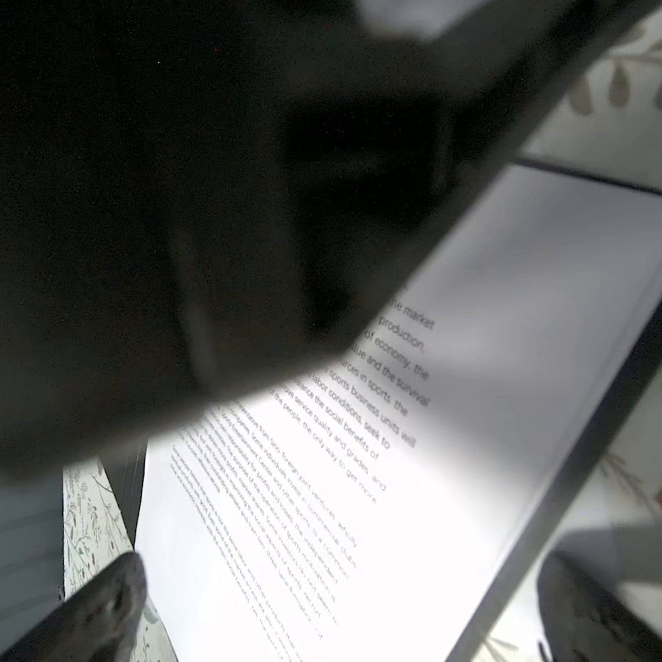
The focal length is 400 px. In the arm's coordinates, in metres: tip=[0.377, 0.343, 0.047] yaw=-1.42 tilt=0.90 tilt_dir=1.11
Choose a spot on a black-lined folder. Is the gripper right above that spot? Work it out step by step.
Black-lined folder: pixel (353, 508)
Going straight down, the gripper lands at: (423, 522)
Gap right in the image ≈ -0.029 m
Gap up in the image ≈ -0.004 m
Image right, in the arm's axes = (cos(yaw), sin(yaw)) = (cos(-1.42), sin(-1.42)) = (0.150, -0.989)
Image up, in the arm's axes = (-sin(yaw), cos(yaw)) = (0.989, 0.150)
Move = gap right × image right + gap up × image up = -0.029 × (0.150, -0.989) + (-0.004) × (0.989, 0.150) = (-0.008, 0.028) m
New position = tip + move = (0.377, 0.343) + (-0.008, 0.028) = (0.369, 0.371) m
Length of the move = √((-0.008)² + 0.028²) = 0.029 m
Lined up (within 0.02 m)? 0.029 ≥ 0.02, so no
